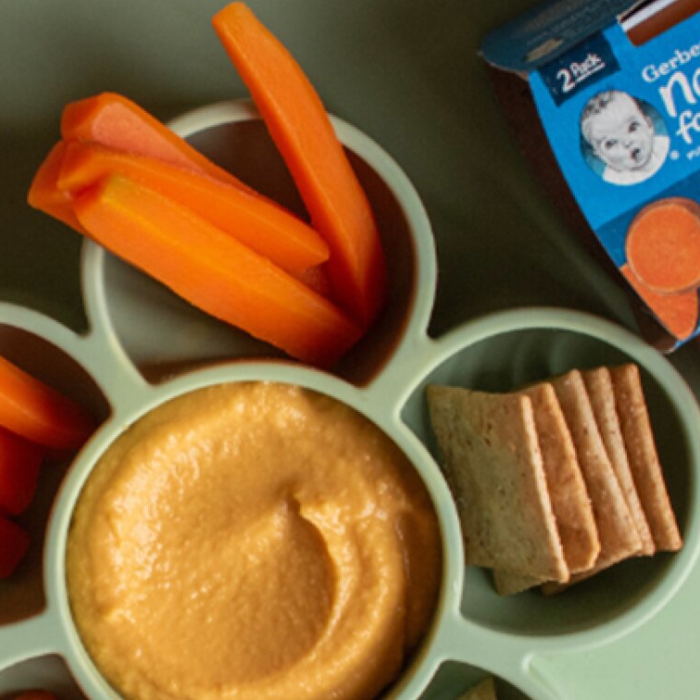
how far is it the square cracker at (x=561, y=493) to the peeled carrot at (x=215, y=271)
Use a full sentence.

The 3D distance between the square cracker at (x=561, y=493) and the peeled carrot at (x=215, y=271) comes to 7.9 centimetres.

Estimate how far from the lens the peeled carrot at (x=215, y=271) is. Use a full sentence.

From the viewpoint of this photo, the peeled carrot at (x=215, y=271) is 31.6 centimetres away.

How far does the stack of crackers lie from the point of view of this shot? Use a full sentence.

The distance between the lens and the stack of crackers is 32.4 centimetres.

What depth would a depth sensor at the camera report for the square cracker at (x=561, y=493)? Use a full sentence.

By my estimate, the square cracker at (x=561, y=493) is 32.3 centimetres from the camera.

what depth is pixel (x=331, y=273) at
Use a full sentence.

From where the picture was taken, pixel (x=331, y=273) is about 33.8 centimetres away.

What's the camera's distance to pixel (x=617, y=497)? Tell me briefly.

Pixel (x=617, y=497) lies at roughly 32.3 centimetres from the camera.

